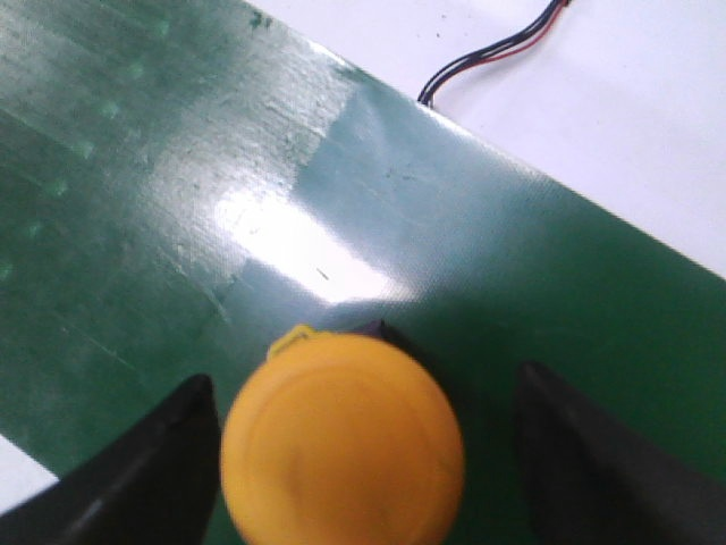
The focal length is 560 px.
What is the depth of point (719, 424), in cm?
14.9
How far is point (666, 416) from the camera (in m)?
0.150
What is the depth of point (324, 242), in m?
0.162
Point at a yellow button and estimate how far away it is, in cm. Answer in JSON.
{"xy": [344, 451], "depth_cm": 9.2}
